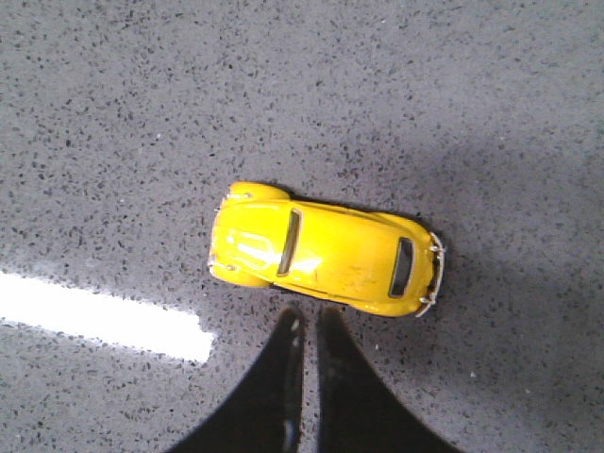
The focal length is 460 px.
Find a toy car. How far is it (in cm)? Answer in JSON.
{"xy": [376, 263], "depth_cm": 19.7}
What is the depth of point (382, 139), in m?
0.242
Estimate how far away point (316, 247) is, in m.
0.196
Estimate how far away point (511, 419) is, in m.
0.230
